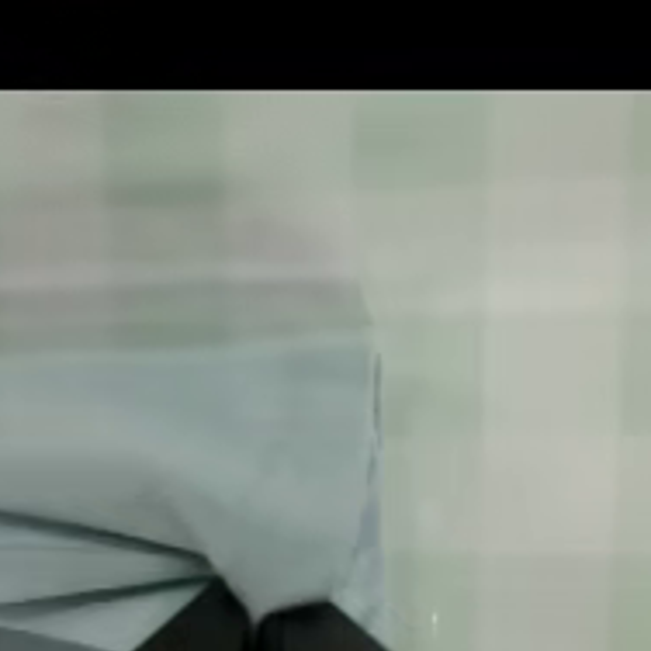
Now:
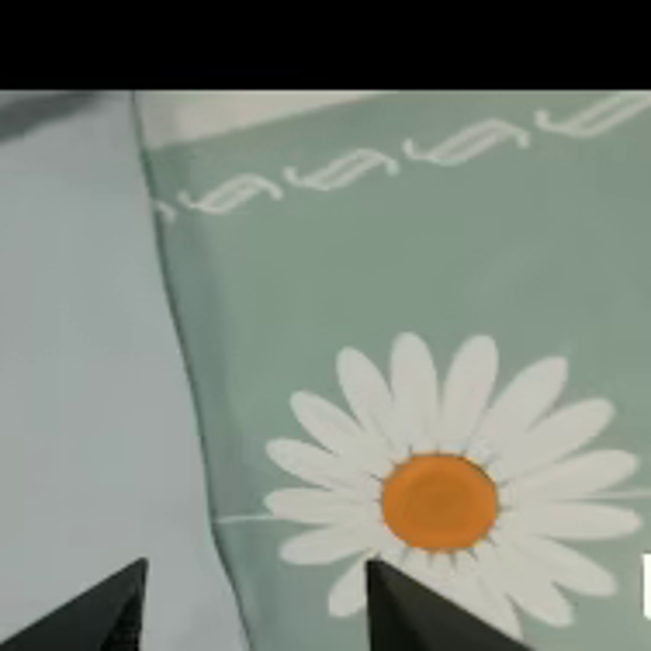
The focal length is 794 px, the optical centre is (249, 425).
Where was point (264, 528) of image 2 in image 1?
out of view
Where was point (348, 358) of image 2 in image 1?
out of view
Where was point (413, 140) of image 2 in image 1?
out of view
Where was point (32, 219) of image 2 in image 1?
out of view
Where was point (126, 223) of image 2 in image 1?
out of view
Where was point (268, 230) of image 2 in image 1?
out of view
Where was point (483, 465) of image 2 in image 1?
out of view
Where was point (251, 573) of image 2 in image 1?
out of view
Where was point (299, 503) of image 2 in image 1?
out of view
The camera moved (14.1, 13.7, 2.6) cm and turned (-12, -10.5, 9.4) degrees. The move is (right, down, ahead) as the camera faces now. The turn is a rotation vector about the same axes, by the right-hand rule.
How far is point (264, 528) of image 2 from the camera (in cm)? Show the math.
In image 1: out of view, so can't triangulate
Estimated depth ≈ 28.8 cm
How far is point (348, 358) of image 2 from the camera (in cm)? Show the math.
In image 1: out of view, so can't triangulate
Estimated depth ≈ 25.5 cm
